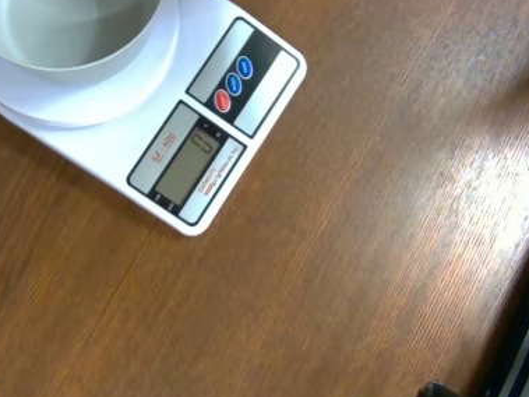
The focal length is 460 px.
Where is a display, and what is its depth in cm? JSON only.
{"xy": [198, 150], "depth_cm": 30.7}
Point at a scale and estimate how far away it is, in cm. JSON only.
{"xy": [161, 129], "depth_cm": 30.3}
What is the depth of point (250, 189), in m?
0.326
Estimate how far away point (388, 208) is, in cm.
33.1
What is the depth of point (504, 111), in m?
0.343
